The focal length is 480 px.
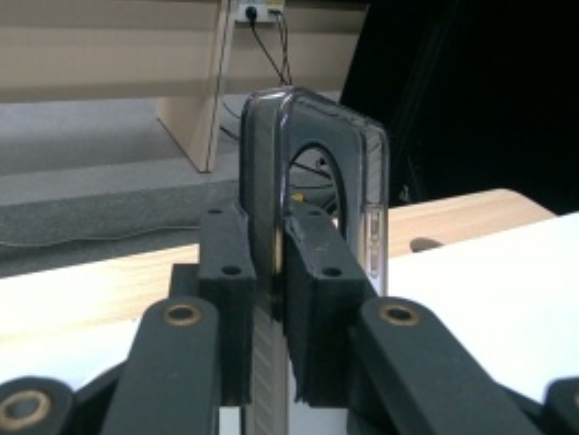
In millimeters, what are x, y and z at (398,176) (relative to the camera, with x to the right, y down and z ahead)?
(346, -134, 1622)

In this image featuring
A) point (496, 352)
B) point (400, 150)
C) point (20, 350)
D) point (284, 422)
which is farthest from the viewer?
point (400, 150)

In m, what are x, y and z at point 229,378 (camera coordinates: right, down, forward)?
(-0.011, 0.028, 0.084)

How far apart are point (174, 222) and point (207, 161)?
0.37m

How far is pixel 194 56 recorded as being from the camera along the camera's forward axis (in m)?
1.60

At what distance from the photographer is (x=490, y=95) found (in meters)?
1.36

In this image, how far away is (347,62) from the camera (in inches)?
73.99

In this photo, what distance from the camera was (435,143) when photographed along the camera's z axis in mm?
1535

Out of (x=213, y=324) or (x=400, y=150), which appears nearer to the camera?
(x=213, y=324)

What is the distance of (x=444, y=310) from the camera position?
458 mm

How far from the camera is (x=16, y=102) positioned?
4.581 ft

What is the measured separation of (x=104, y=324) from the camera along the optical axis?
380 mm

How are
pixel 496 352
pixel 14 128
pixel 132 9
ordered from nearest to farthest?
pixel 496 352, pixel 132 9, pixel 14 128

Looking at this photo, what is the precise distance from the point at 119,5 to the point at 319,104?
1497mm

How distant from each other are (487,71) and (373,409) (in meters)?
1.44

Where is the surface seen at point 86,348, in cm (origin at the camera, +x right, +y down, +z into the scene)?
(-14.9, 9.7, 33.5)

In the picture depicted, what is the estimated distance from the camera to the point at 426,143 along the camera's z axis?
1.57m

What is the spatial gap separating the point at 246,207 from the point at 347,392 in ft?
0.15

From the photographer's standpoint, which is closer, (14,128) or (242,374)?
(242,374)

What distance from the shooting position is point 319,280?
8.0cm

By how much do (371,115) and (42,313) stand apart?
1375mm

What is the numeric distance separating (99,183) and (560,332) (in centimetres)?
155.5

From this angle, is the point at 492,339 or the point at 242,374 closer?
the point at 242,374
